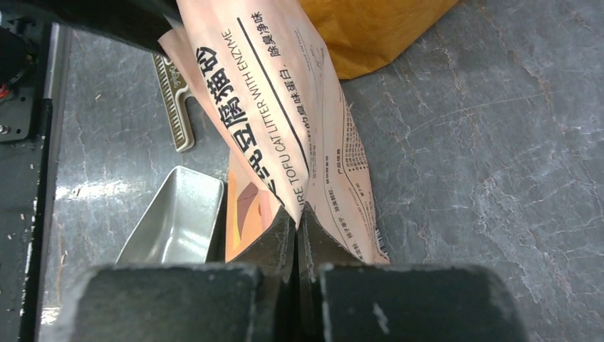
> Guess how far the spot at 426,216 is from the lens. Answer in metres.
0.255
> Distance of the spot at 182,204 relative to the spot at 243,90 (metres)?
0.195
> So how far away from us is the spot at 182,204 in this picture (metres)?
0.286
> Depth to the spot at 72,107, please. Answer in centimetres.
35.7
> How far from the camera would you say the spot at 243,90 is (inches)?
4.8
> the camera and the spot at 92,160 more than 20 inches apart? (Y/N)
N.
